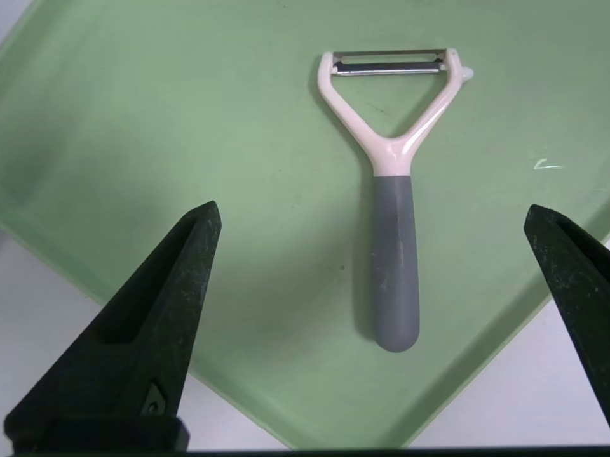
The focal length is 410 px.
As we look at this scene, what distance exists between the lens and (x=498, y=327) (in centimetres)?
20.5

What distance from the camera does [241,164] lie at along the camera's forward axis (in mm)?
204

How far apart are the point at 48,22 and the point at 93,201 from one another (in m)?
0.083

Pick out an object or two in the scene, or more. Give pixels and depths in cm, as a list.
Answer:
- green tray (127, 127): 20.5 cm
- grey-handled white Y-peeler (393, 253): 18.7 cm

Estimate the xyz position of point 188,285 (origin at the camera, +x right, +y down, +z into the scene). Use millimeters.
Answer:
(-27, 13, 99)

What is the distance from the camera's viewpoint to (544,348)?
207mm

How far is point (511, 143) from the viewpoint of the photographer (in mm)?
192

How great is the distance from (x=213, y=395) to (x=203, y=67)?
168 mm

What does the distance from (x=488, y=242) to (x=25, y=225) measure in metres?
0.233

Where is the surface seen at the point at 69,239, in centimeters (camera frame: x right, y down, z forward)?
(-11.7, 0.6, 21.6)

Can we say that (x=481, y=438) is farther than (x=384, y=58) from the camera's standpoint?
Yes

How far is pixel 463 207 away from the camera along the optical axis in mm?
199

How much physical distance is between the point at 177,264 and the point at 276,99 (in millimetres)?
125

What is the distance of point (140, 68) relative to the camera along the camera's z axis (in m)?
0.201

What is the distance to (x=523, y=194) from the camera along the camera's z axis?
7.69 inches

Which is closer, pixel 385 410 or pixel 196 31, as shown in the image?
pixel 196 31

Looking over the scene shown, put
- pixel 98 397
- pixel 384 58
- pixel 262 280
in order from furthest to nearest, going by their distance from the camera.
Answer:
pixel 262 280 > pixel 384 58 > pixel 98 397

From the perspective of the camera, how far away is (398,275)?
188mm
